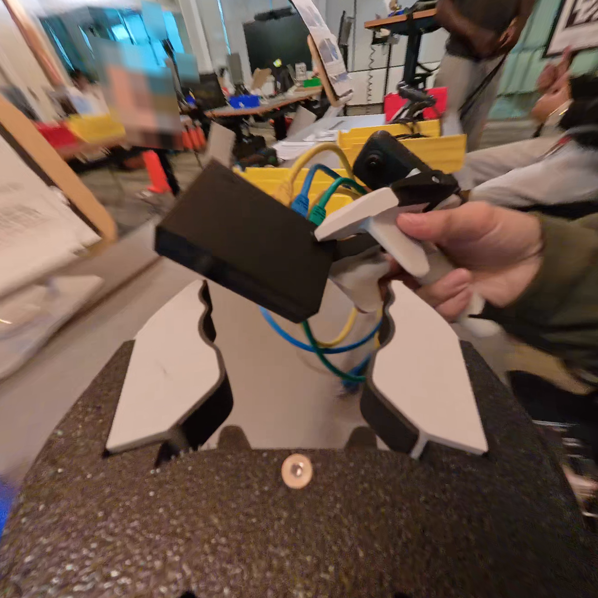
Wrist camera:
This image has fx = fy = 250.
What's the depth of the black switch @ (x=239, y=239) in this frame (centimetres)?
about 11.9cm
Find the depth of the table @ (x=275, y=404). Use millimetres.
about 267mm
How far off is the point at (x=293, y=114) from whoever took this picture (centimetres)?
about 392.9cm
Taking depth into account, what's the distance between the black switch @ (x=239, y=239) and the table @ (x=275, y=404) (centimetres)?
about 20.4cm
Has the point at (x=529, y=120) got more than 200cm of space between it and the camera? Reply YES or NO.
YES
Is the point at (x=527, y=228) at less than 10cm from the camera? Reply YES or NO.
NO
